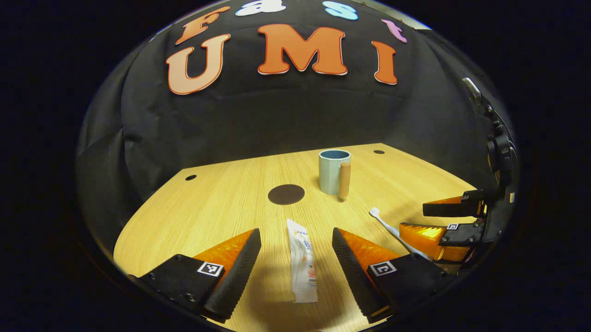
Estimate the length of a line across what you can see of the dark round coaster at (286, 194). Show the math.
True span ≈ 8.5 cm
Edge pixels: (268, 194), (304, 194)
Span in the image = 304 − 268 = 36 px
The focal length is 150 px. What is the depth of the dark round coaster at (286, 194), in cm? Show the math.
Distance from the camera = focal length × true span ÷ span in the image = 150 × 8.5 ÷ 36 = 35.4 cm
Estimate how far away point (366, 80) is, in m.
0.507
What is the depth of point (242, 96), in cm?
47.0
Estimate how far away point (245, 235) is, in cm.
12.3
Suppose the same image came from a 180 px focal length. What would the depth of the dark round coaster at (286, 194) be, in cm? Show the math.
Distance from the camera = focal length × true span ÷ span in the image = 180 × 8.5 ÷ 36 = 42.5 cm
